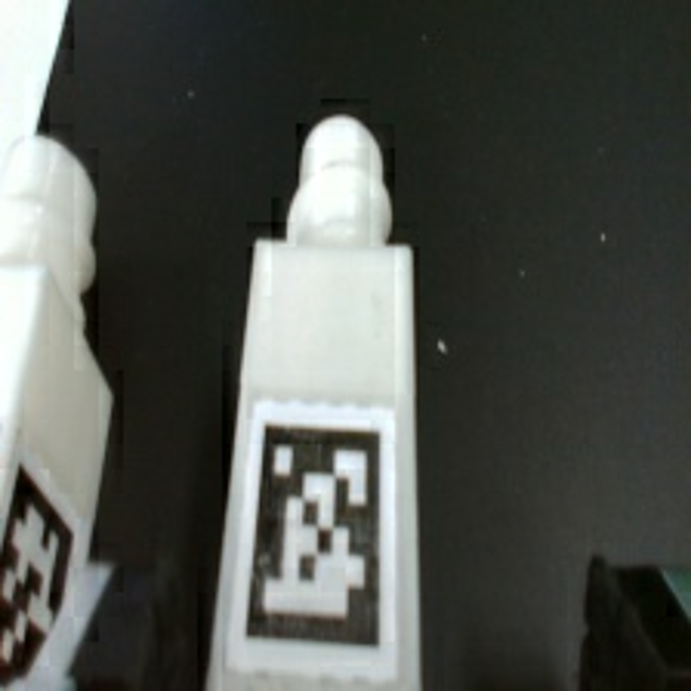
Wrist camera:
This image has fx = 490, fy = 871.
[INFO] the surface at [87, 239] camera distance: 11.2 centimetres
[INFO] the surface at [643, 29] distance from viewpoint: 15.4 centimetres
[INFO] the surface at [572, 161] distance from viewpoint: 13.7 centimetres
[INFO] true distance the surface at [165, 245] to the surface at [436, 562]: 8.3 centimetres
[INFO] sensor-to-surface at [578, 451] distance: 11.0 centimetres
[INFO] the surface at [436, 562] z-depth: 10.3 centimetres
